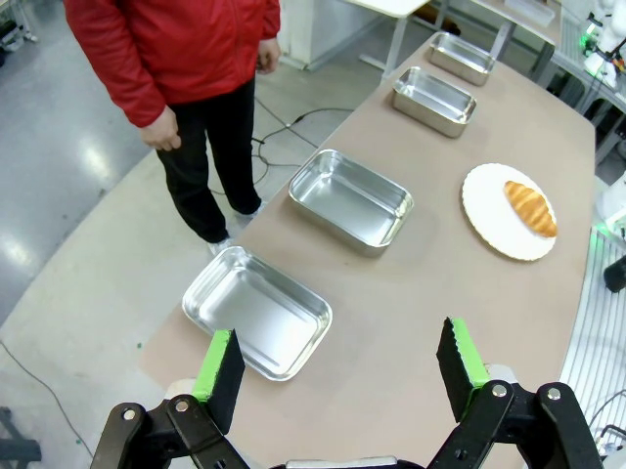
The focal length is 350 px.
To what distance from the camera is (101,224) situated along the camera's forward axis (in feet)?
5.071

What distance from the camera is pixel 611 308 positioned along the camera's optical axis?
70.2cm

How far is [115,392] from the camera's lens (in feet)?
3.947

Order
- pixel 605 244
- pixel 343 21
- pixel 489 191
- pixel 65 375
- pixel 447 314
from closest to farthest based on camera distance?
pixel 447 314 → pixel 489 191 → pixel 605 244 → pixel 65 375 → pixel 343 21

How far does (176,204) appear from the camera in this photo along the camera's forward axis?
1.219 meters

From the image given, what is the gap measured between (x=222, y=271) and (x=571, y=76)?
2600 mm

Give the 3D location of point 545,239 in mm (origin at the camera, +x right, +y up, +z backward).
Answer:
(451, 0, -591)

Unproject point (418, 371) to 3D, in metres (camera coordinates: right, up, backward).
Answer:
(0.154, -0.194, -0.483)

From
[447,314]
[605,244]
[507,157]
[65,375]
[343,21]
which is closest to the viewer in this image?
[447,314]

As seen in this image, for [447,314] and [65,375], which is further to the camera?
[65,375]

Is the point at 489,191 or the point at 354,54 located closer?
the point at 489,191

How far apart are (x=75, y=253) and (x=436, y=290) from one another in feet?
5.381

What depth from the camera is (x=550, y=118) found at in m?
0.805

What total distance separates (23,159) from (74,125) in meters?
0.420

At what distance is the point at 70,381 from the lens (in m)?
1.193

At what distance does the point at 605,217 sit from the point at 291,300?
976mm

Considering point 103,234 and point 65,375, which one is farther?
point 103,234

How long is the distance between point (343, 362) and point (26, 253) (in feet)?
5.962

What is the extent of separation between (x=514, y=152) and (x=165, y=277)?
138.5 centimetres

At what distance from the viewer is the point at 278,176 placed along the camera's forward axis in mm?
1734

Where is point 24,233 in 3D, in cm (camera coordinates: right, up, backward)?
(-157.1, 3.6, -147.9)

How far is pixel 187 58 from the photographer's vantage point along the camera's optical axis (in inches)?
24.84

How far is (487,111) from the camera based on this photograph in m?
0.776
